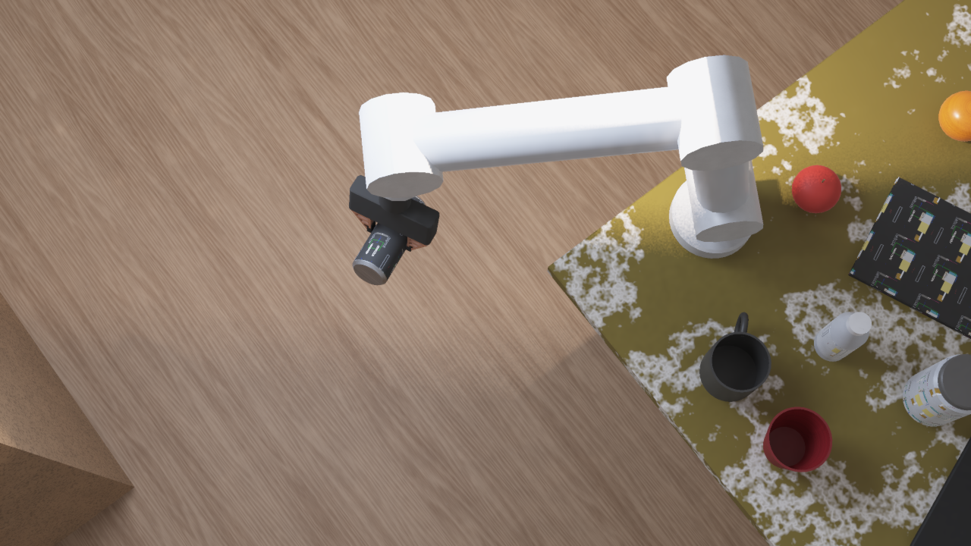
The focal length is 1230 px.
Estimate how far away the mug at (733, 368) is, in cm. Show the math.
Physical size ~ 9.9 cm
Endpoints: (712, 394), (759, 340)
Size in pixels = sqrt((759 - 712)**2 + (394 - 340)**2) = 72 px
Depth = focal length * physical size / size in pixels = 1230 * 9.9 / 72 = 169.1 cm
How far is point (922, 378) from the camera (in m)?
1.67
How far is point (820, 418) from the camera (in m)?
1.65
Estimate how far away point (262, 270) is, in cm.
247.9
